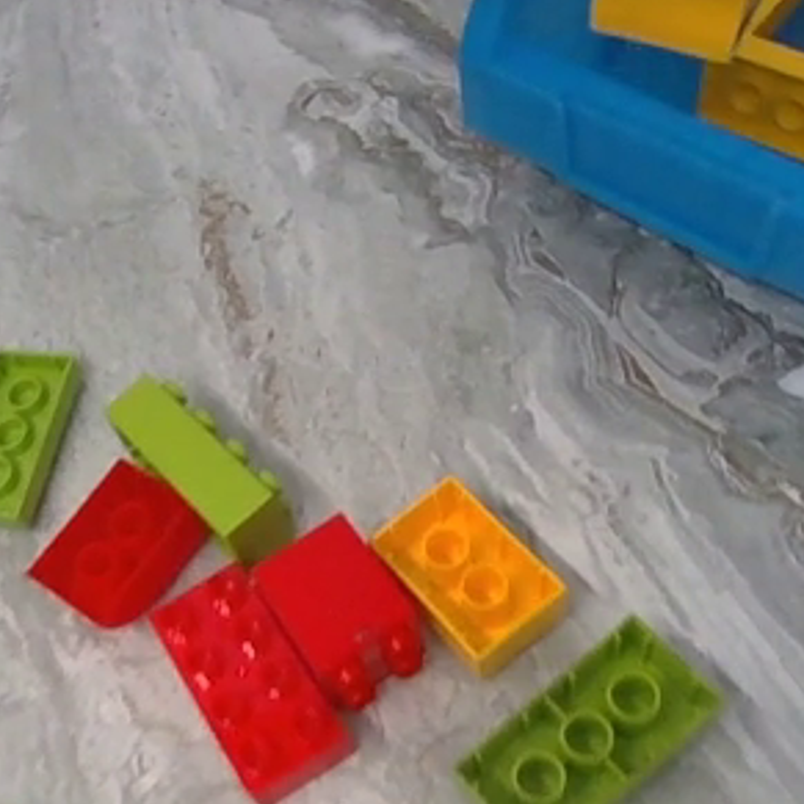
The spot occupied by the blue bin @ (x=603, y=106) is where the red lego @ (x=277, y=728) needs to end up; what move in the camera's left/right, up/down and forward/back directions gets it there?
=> 0.095 m right; 0.178 m up; 0.017 m forward
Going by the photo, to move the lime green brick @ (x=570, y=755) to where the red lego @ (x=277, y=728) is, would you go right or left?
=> left
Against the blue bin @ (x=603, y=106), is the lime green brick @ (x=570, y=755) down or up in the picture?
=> down
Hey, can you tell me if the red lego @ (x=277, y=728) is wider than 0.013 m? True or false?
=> true
